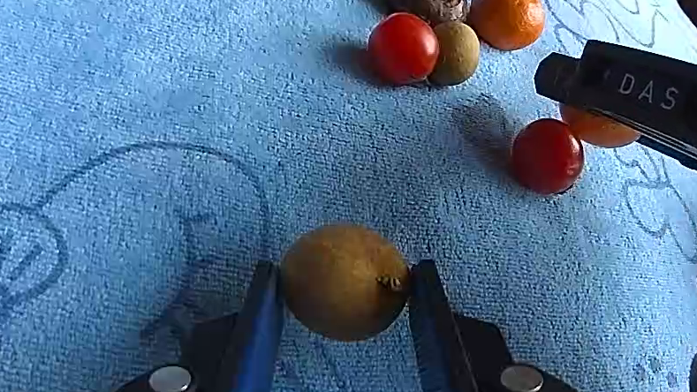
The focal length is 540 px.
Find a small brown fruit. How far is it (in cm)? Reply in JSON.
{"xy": [347, 282], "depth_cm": 10.8}
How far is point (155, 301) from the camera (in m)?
0.120
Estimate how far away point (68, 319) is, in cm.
10.7
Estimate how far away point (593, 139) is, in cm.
21.0
